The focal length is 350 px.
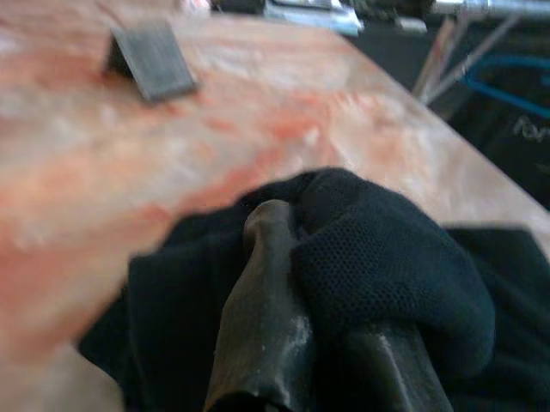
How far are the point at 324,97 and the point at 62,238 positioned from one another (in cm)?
27.7

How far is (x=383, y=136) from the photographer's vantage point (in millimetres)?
310

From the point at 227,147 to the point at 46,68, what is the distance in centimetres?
20.0

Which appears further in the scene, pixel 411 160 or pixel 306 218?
pixel 411 160

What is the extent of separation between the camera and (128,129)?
25.0 cm

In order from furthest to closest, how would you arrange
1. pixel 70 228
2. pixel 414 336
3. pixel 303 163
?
pixel 303 163 → pixel 70 228 → pixel 414 336

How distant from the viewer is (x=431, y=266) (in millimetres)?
62

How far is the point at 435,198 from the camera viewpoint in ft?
0.803

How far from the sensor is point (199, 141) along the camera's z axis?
0.831ft

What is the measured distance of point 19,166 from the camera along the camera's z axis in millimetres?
203

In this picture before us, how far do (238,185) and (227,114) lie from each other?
98mm

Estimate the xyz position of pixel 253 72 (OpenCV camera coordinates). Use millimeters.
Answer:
(-26, -147, 379)

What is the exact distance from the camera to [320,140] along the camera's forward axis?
0.939 ft

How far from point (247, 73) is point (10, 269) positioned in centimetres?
29.4

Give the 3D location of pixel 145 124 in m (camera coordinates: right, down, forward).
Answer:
(-0.100, -0.061, 0.259)

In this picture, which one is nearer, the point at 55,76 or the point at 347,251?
the point at 347,251

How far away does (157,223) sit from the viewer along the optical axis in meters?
0.185

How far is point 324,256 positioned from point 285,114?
0.268 m

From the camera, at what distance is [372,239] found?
2.43 inches

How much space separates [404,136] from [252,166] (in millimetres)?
159

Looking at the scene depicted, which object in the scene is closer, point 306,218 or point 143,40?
point 306,218

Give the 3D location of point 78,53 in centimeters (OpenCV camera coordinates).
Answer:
(-20.4, -15.6, 34.7)

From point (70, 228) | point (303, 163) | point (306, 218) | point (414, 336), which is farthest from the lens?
point (303, 163)
